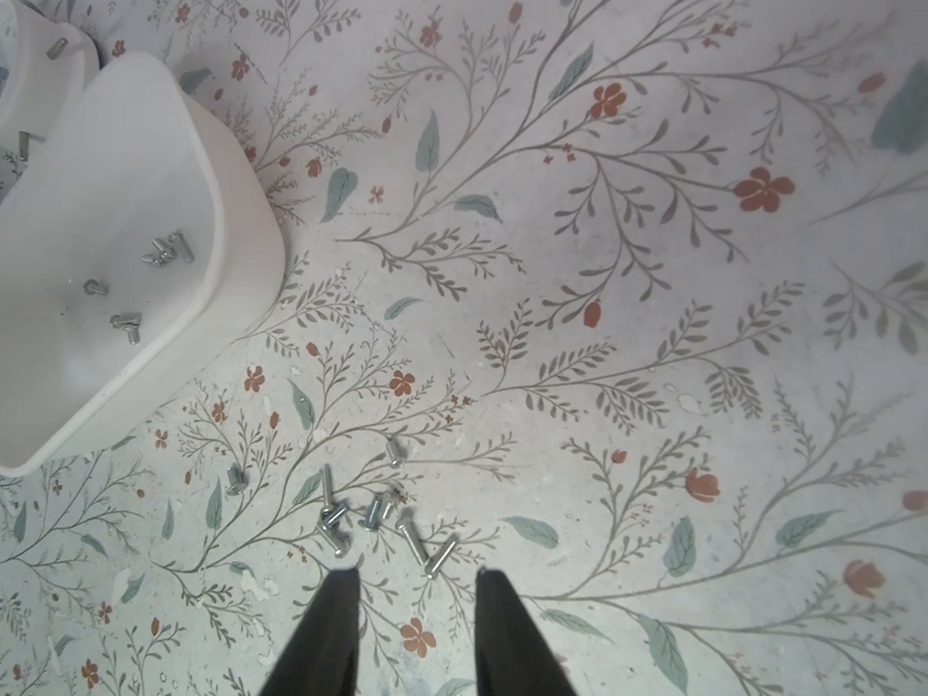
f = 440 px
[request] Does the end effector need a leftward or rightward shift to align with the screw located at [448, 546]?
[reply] Right.
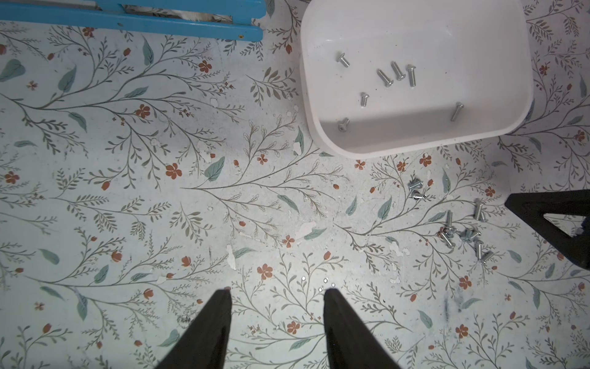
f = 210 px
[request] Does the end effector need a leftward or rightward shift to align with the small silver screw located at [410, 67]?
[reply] Right.
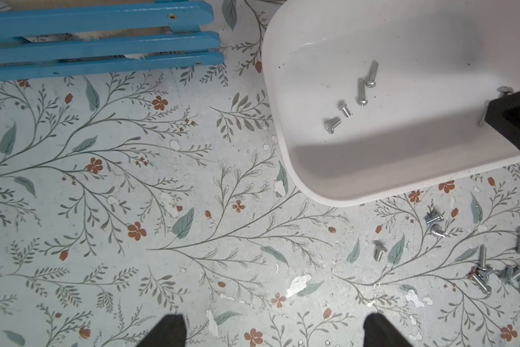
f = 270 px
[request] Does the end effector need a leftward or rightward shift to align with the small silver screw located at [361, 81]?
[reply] Right.
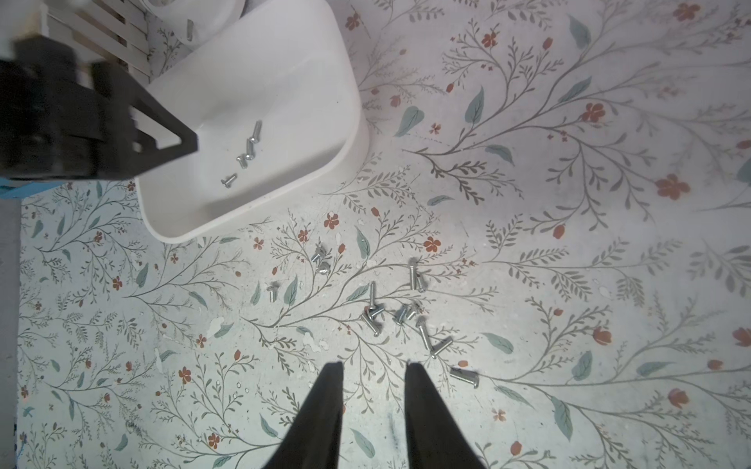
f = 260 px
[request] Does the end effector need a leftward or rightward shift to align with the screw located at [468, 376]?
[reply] Right.
